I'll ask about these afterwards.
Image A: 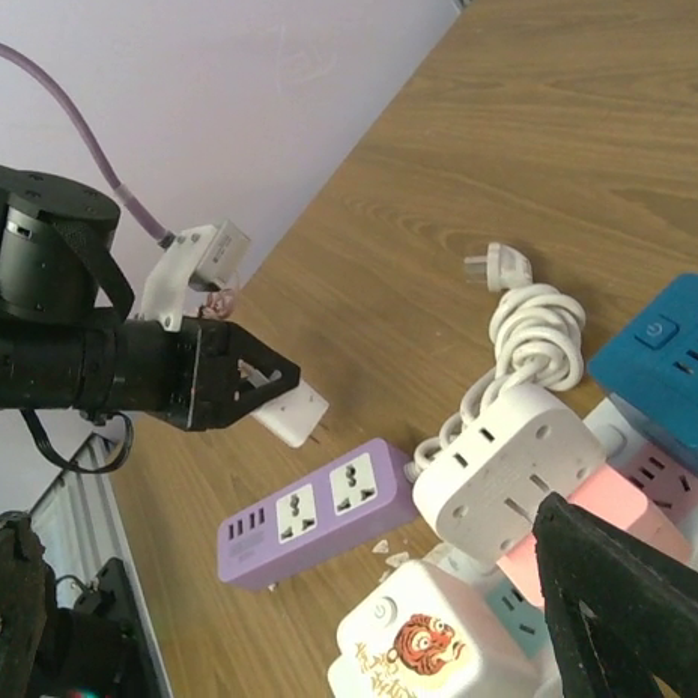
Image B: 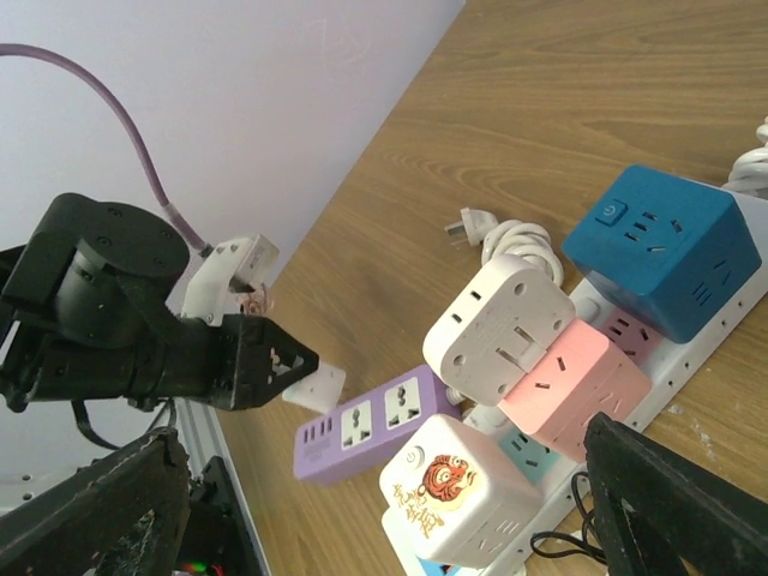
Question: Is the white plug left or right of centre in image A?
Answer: right

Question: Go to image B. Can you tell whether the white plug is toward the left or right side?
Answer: right

